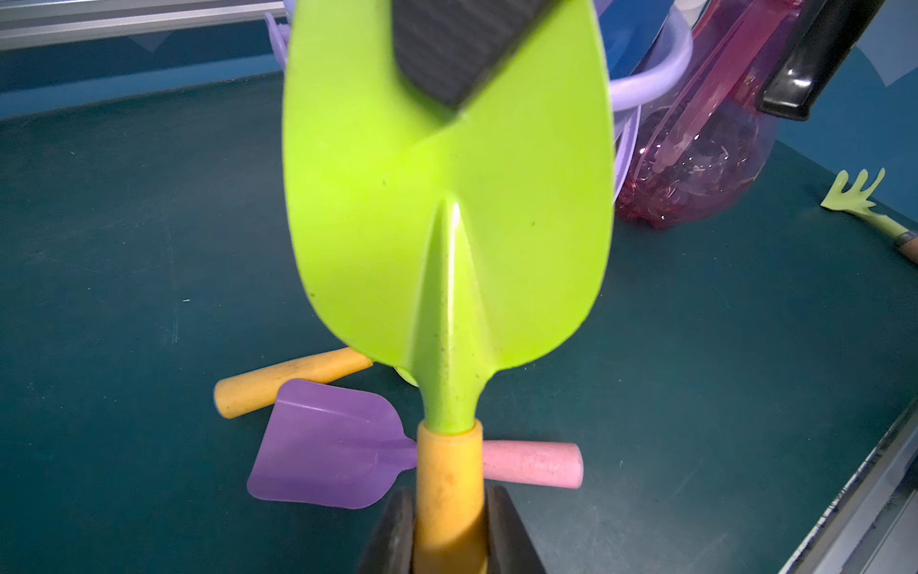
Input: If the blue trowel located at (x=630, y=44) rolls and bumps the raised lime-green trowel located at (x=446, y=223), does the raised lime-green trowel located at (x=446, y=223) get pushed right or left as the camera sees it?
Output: left
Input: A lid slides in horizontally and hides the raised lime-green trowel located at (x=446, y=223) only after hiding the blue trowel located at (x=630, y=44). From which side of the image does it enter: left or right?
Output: right
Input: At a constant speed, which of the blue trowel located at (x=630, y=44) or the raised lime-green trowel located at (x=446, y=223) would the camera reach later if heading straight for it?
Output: the blue trowel
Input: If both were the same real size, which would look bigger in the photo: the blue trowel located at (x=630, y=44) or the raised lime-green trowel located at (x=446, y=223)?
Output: the raised lime-green trowel
